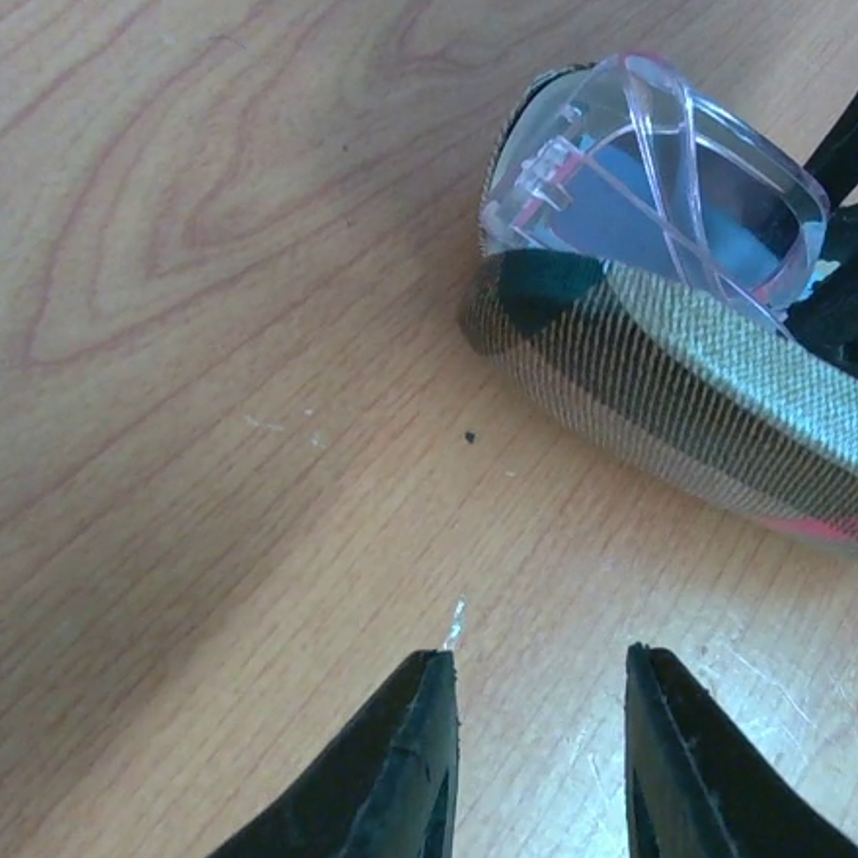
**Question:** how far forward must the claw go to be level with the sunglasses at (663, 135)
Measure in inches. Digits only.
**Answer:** 2.7

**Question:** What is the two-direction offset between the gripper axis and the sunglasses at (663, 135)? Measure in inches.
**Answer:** right: 0.8, up: 2.4

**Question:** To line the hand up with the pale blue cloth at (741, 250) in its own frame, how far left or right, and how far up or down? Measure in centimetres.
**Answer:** right: 3.7, up: 4.0

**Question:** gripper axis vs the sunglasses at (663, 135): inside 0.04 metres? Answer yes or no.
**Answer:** No.

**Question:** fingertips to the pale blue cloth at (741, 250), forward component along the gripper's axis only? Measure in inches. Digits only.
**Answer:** 2.7

